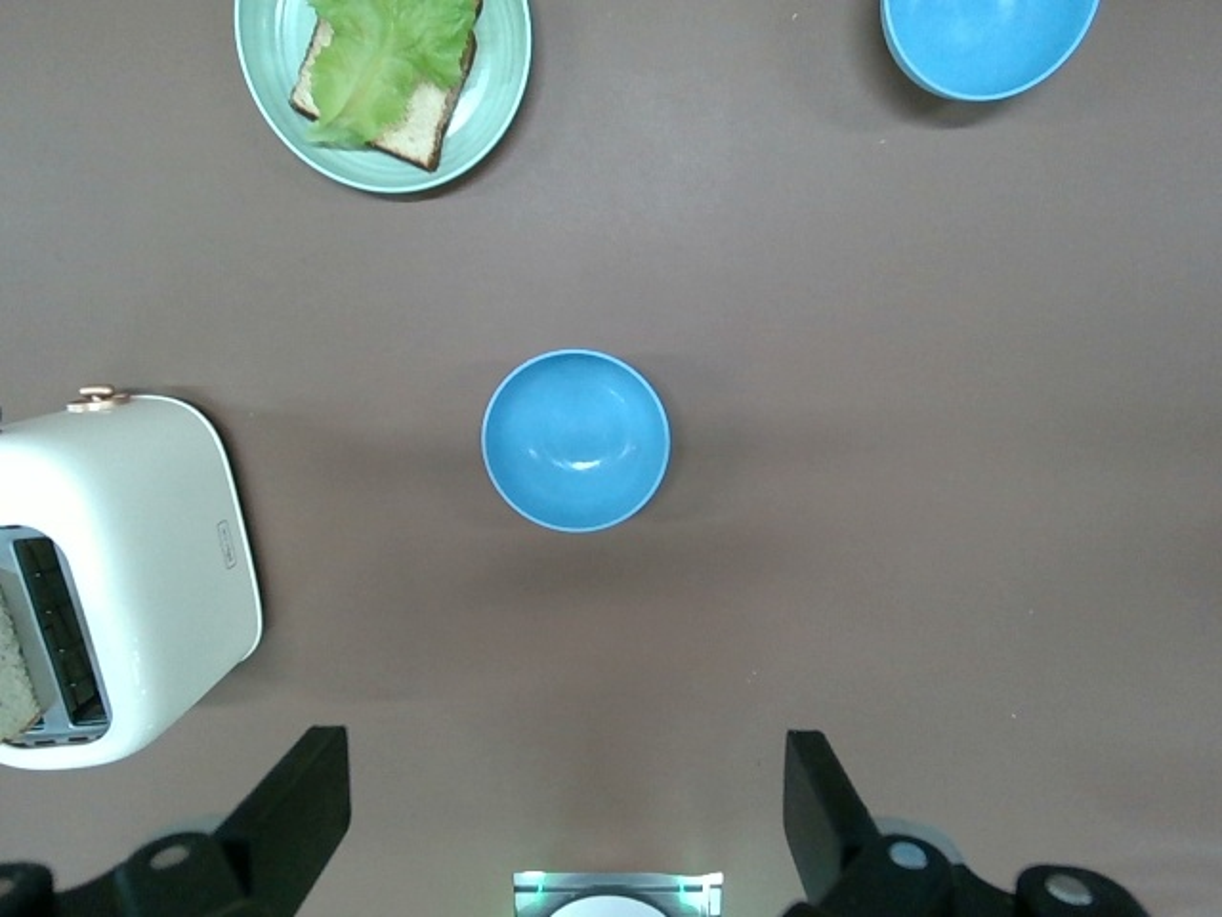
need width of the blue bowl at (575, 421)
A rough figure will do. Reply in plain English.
The span of the blue bowl at (575, 421) from edge to edge is 14 cm.

